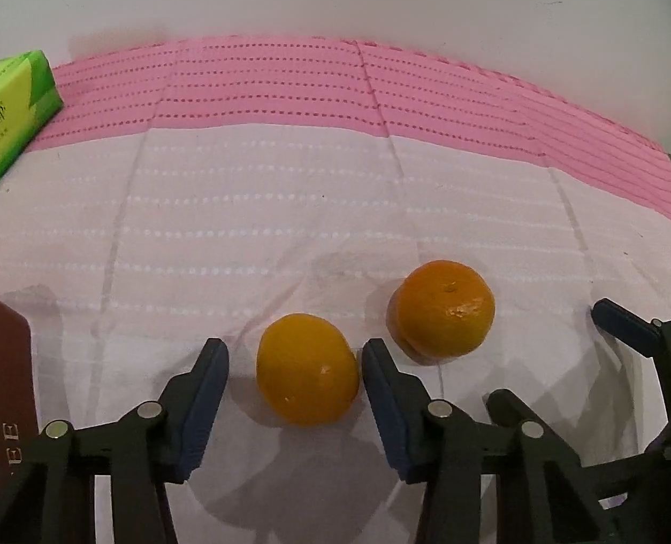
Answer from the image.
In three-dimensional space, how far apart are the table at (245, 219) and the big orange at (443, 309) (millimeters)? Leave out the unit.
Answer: 97
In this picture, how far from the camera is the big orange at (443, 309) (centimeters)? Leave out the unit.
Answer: 11.4
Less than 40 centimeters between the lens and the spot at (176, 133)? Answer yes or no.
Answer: yes
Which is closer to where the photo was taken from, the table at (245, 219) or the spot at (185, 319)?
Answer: spot at (185, 319)
